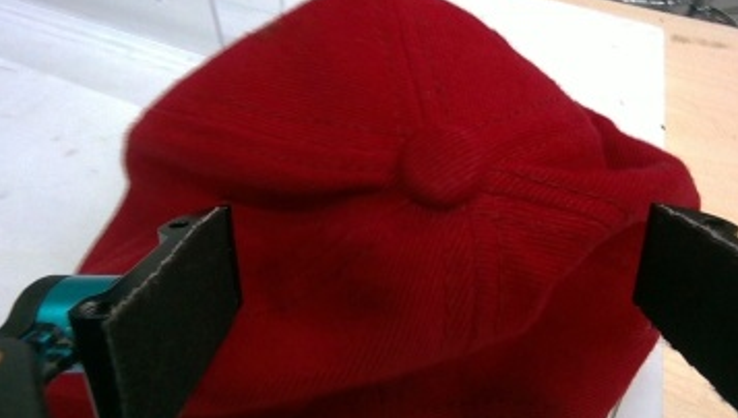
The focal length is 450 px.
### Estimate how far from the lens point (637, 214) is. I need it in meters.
0.112 meters.

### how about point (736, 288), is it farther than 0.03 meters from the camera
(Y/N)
Y.

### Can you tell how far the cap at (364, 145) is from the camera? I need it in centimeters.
13.2 centimeters.

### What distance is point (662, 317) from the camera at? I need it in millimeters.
89 millimeters.

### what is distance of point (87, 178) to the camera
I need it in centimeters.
20.9 centimeters.

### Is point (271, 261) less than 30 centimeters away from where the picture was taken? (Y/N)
Y.

